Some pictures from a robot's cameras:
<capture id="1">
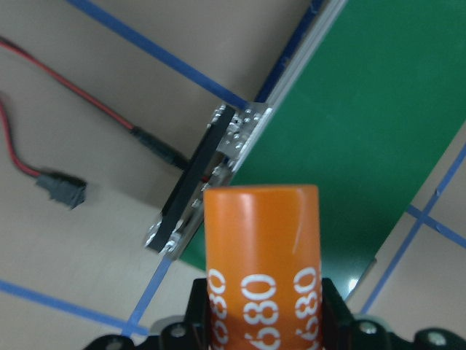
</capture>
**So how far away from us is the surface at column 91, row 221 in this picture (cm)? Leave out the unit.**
30.1

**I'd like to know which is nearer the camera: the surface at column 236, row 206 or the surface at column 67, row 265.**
surface at column 236, row 206

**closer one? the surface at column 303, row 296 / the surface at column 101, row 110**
surface at column 303, row 296

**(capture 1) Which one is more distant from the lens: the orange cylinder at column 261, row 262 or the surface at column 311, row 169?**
surface at column 311, row 169

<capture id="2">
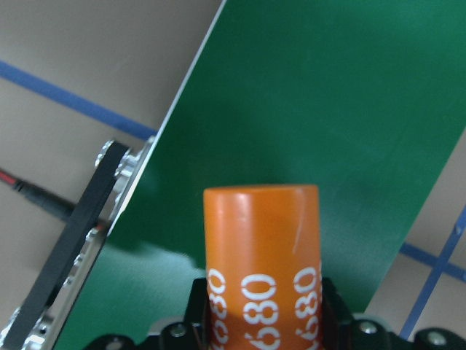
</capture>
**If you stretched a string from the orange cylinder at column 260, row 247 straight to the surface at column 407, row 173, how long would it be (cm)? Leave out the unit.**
11.3

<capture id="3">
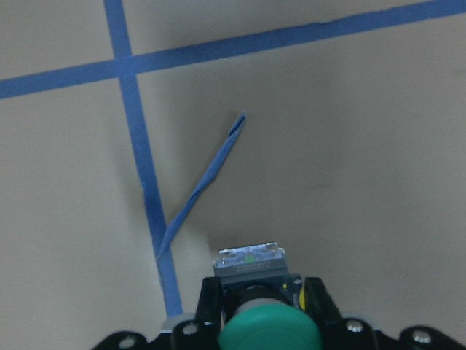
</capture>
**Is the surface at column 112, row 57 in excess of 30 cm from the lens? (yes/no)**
no

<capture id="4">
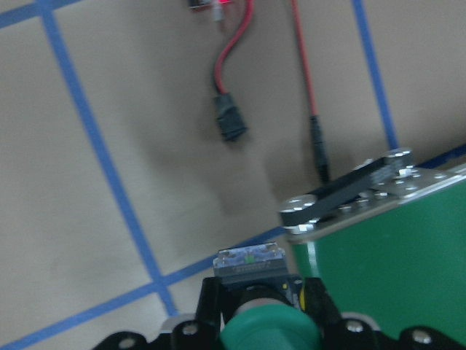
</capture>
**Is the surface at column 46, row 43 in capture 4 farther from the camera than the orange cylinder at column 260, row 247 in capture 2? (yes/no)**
yes

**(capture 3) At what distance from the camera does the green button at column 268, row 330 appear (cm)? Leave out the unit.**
11.1

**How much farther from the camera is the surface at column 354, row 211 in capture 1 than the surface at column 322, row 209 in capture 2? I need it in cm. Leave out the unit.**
9.3

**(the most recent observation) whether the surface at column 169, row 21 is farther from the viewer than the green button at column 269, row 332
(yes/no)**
yes

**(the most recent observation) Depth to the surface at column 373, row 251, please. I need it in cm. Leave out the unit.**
24.3

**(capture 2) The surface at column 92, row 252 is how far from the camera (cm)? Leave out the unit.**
17.6

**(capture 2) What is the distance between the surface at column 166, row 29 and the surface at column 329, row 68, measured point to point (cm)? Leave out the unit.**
12.0

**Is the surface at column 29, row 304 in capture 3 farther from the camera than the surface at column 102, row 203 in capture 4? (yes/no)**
no

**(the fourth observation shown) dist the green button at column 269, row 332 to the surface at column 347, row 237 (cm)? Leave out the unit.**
14.5

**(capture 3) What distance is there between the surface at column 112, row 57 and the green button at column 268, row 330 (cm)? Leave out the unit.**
15.9

